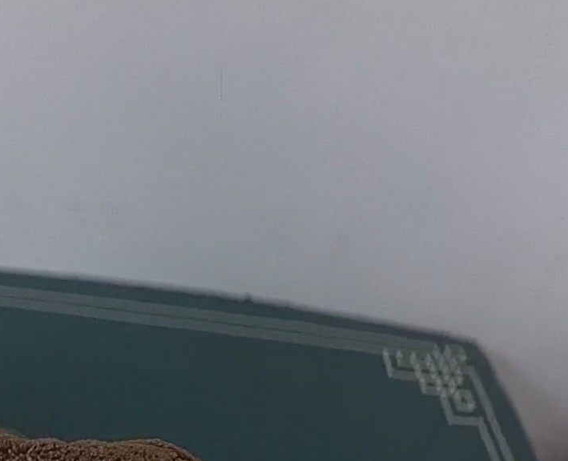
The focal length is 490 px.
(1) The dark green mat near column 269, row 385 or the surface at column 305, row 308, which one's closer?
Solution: The dark green mat near column 269, row 385 is nearer the lens.
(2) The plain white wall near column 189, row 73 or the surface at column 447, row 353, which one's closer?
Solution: The plain white wall near column 189, row 73 is nearer the lens.
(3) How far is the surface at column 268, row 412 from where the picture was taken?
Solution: 26.6 cm, roughly.
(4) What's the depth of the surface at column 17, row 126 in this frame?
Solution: 30.6 cm from the camera.
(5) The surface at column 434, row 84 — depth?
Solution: It's about 30.6 cm away.
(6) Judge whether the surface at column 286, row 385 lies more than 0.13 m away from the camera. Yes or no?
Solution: yes
